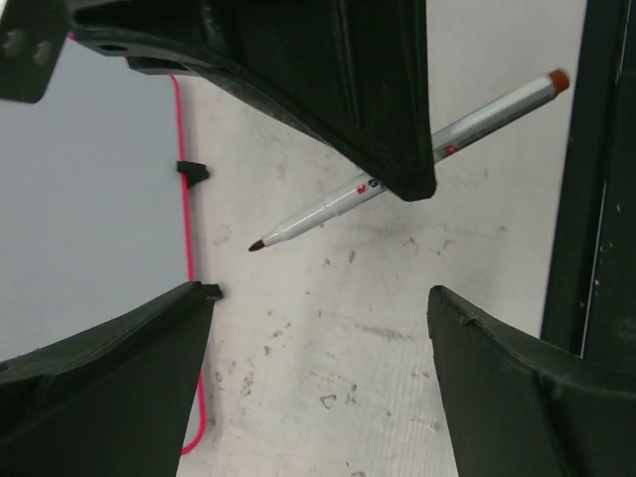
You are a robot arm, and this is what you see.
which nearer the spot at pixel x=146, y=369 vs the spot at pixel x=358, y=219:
The spot at pixel x=146, y=369
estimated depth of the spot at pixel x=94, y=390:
7.9cm
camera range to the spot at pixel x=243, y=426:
37.4cm
